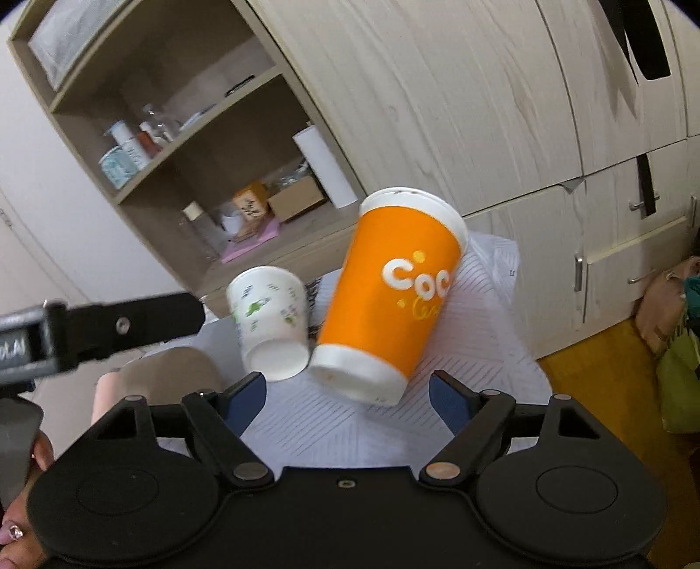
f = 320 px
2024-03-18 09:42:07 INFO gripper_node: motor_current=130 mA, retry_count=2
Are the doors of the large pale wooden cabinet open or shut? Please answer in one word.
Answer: Shut
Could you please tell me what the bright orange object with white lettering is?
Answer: It is an orange and white drink cup.
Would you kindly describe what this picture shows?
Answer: A black gripper is in front of an orange cup and a smaller white patterned cup on a light surface, with pale wooden cabinets and open shelves behind them.
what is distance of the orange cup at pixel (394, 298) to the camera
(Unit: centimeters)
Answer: It's roughly 18.6cm from the lens.
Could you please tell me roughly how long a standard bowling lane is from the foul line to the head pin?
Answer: About 18 metres (60 feet)
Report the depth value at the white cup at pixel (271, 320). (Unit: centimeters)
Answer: I'd say 24.3cm.
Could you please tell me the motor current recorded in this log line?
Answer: The recorded motor current is 130 mA.
